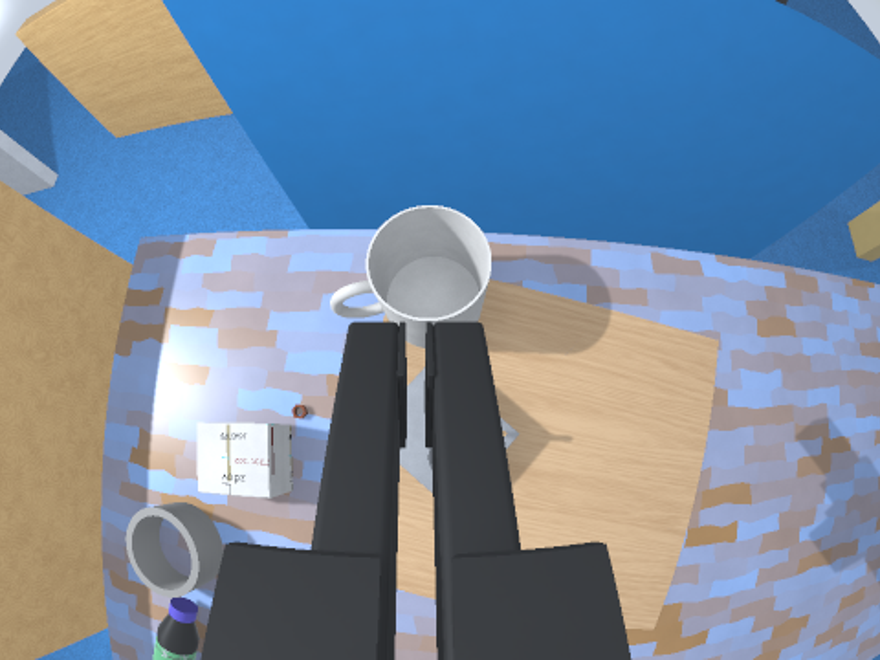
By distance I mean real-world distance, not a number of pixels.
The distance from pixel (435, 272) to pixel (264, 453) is 22.5 centimetres.
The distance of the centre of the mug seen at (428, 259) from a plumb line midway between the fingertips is 10.5 centimetres.
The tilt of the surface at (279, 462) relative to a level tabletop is 90°.
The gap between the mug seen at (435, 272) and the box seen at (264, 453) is 10.8 centimetres.
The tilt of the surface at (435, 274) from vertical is 90°.
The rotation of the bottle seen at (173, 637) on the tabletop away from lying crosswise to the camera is 73°.
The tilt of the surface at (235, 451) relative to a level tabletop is 0°.
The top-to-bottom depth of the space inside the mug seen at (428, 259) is 9.5 centimetres.
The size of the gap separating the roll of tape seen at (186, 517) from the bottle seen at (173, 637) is 1.2 centimetres.
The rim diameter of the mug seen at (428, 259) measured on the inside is 8.8 centimetres.
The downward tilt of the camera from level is 76°.
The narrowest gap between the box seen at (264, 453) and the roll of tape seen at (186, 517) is 4.1 centimetres.
